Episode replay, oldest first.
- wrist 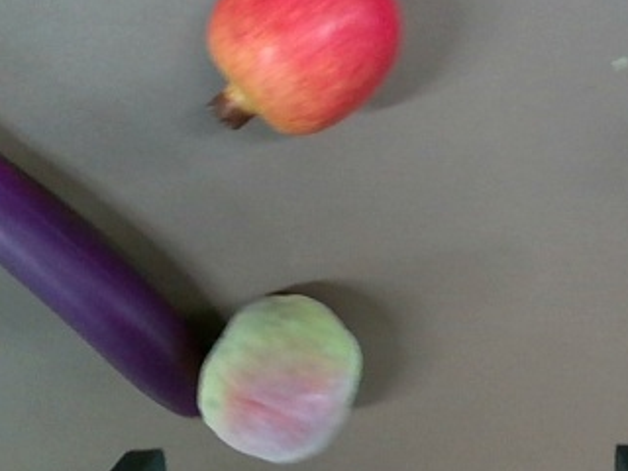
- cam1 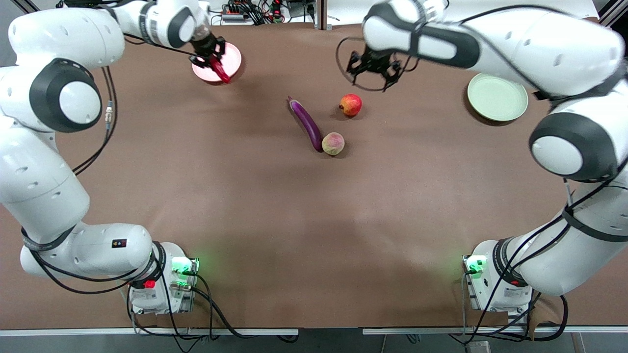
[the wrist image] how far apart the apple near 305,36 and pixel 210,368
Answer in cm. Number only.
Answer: 16.5
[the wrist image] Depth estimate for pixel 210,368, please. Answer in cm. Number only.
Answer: 36.7
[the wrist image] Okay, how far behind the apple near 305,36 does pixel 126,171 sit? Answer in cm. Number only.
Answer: 10.9
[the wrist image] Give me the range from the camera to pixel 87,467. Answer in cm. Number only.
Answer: 46.1
